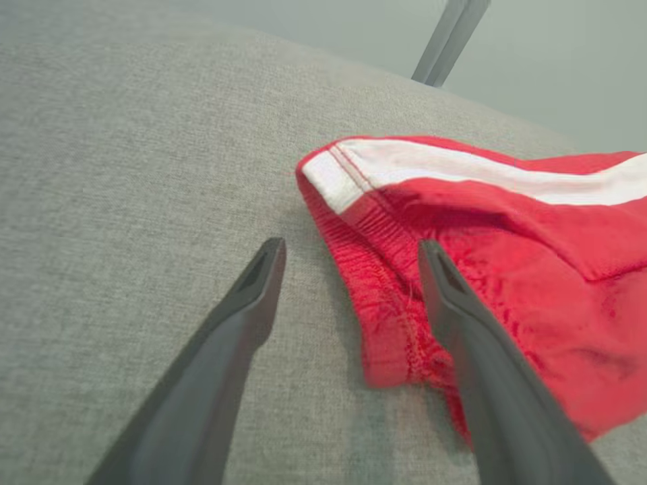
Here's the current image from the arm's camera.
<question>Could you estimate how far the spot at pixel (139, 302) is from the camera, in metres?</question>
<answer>0.117 m.</answer>
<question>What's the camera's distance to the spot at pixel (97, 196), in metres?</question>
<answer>0.135 m.</answer>
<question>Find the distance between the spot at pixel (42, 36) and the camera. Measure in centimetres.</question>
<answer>18.5 cm.</answer>
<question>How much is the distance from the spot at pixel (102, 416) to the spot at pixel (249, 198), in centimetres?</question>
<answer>9.5 cm.</answer>
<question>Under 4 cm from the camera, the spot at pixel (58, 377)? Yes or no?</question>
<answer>No.</answer>
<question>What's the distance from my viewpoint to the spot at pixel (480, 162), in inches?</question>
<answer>5.9 in.</answer>
